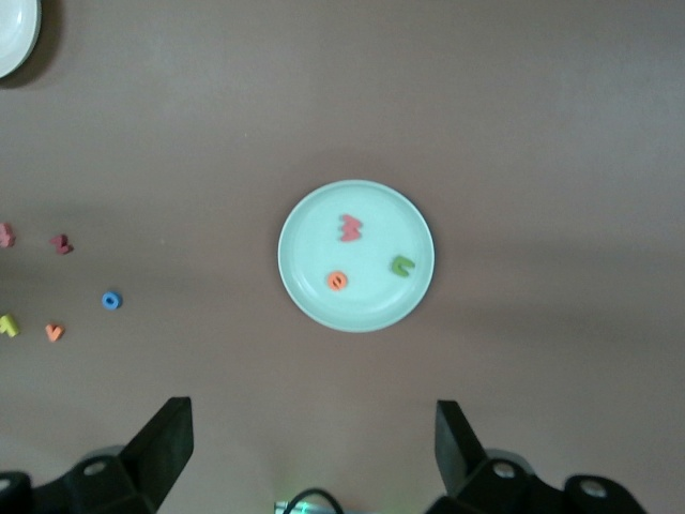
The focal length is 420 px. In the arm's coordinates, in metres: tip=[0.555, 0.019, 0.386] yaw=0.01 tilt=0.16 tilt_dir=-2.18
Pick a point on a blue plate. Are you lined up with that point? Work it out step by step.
Blue plate: pixel (355, 245)
Going straight down, the gripper lands at: (361, 231)
Error right in the picture ≈ -0.007 m
Error up in the picture ≈ -0.019 m
Picture right, in the arm's axes = (cos(yaw), sin(yaw)) = (cos(0.01), sin(0.01)) = (1.000, 0.010)
Picture up, in the arm's axes = (-sin(yaw), cos(yaw)) = (-0.010, 1.000)
Move = error right × picture right + error up × picture up = -0.007 × (1.000, 0.010) + (-0.019) × (-0.010, 1.000) = (-0.007, -0.019) m
New position = tip + move = (0.555, 0.019) + (-0.007, -0.019) = (0.548, 0.000) m
Length of the move = √((-0.007)² + (-0.019)²) = 0.02025 m
Lined up (within 0.02 m)? 0.02025 ≥ 0.02, so no
